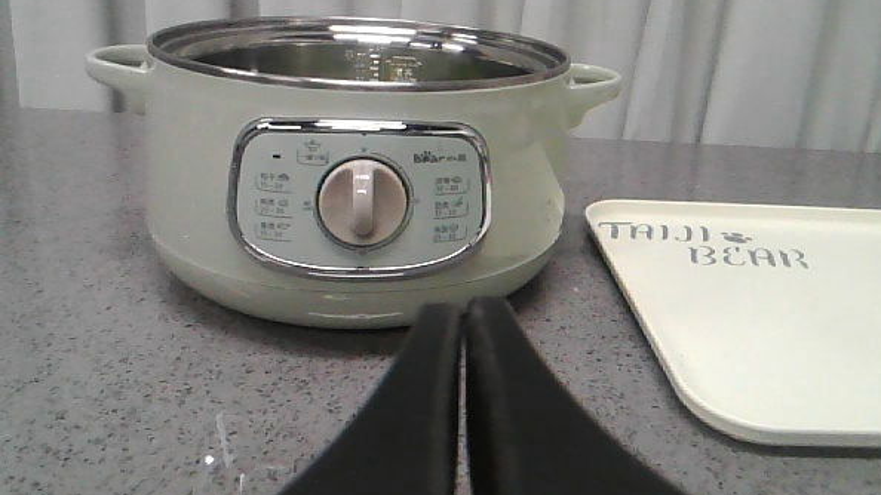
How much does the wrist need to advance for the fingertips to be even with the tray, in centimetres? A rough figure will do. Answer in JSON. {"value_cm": 25}
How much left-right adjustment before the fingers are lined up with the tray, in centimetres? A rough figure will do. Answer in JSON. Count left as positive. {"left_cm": -19}
